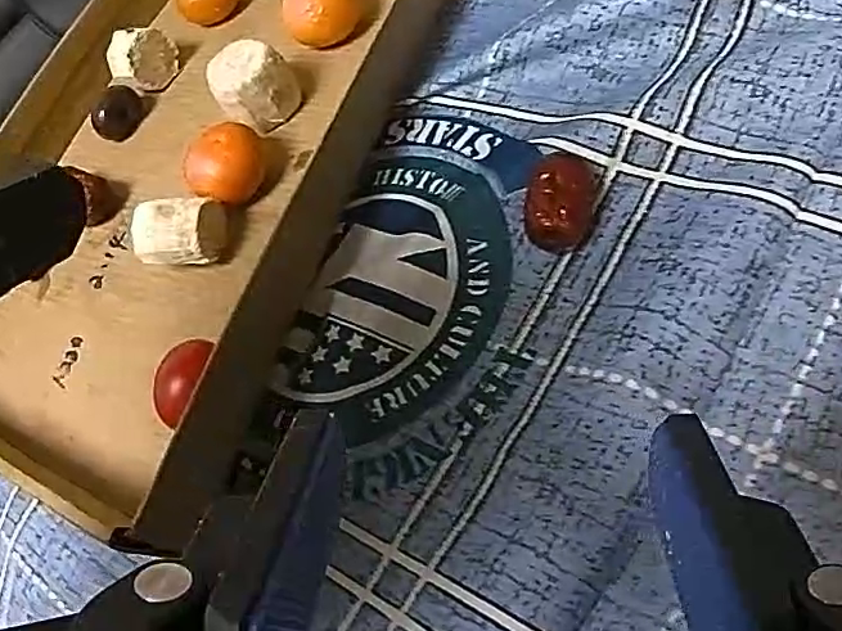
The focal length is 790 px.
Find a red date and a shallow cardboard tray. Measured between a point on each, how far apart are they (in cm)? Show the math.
Red date: pixel (564, 181), depth ≈ 24.5 cm
Shallow cardboard tray: pixel (43, 384), depth ≈ 28.8 cm
Difference across the image ≈ 22.5 cm
Depth difference = 28.8 - 24.5 = 4.3 cm
Straight-line distance = √(difference across the image² + depth difference²) = √(22.5² + 4.3²) = 22.9 cm
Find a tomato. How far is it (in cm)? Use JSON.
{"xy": [179, 373], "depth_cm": 23.8}
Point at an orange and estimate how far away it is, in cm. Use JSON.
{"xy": [322, 8], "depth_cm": 32.6}
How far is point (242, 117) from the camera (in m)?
0.318
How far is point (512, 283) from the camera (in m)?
0.249
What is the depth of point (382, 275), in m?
0.265
